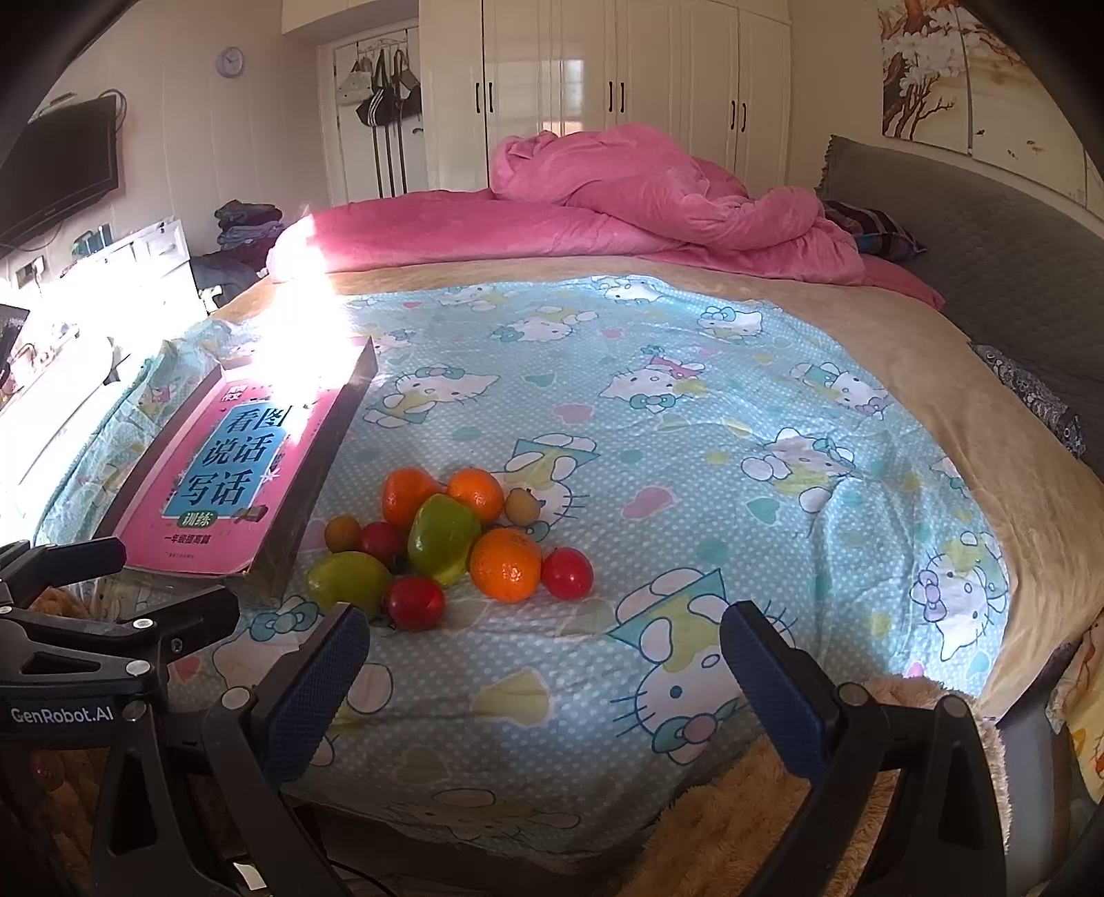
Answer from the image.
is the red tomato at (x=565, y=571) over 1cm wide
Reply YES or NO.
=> YES
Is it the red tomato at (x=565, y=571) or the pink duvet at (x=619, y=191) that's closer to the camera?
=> red tomato
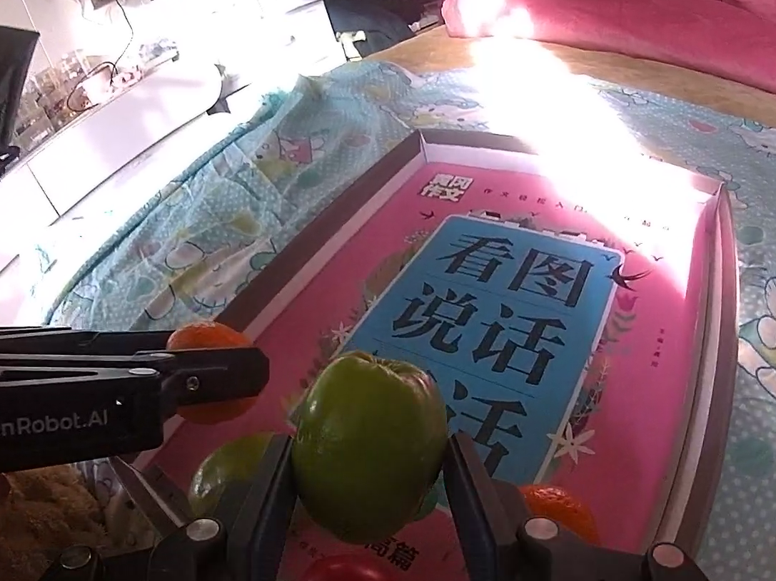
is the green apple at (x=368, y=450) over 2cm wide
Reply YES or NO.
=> YES
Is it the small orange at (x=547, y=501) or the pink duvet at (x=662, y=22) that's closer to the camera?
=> small orange
